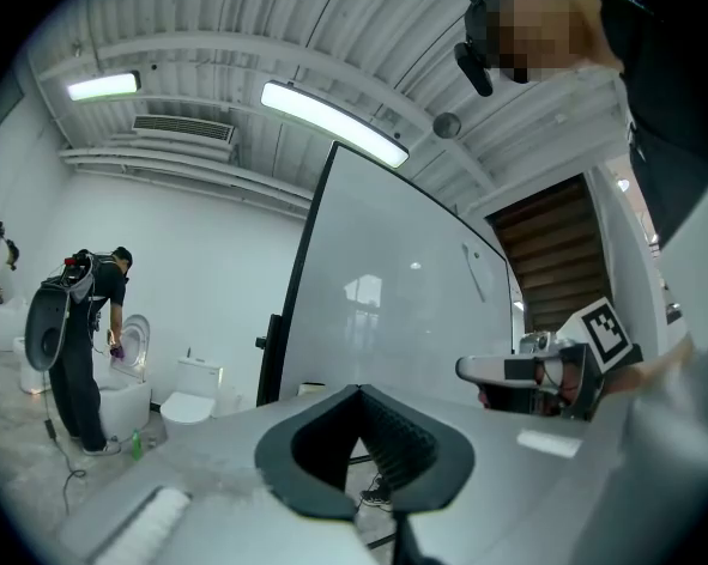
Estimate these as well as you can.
(1) How far is the spot at (514, 269) from where the picture was taken?
A. 195 cm B. 380 cm
Solution: A
(2) How much is the distance from the spot at (300, 383) to the spot at (492, 202)?
A. 219 cm B. 950 cm C. 456 cm
Solution: A
(3) Tell me the distance from the viewpoint to the spot at (401, 319).
A. 22 cm B. 47 cm
Solution: B
(4) In terms of distance from the camera, does the spot at (492, 202) exceed the spot at (469, 314)?
A. No B. Yes
Solution: B
(5) Can you tell how far the spot at (193, 328) is from the camera?
A. 149 cm B. 85 cm C. 262 cm D. 459 cm
Solution: A
(6) Determine the distance from the spot at (469, 314) to the spot at (401, 319).
A. 35 cm B. 60 cm C. 102 cm D. 175 cm
Solution: A
(7) distance from camera to the spot at (271, 399)?
A. 28 cm B. 7 cm C. 14 cm
Solution: A
(8) For the log: distance between the spot at (271, 399) and the spot at (193, 328)?
A. 318 cm B. 823 cm C. 512 cm D. 198 cm
Solution: D
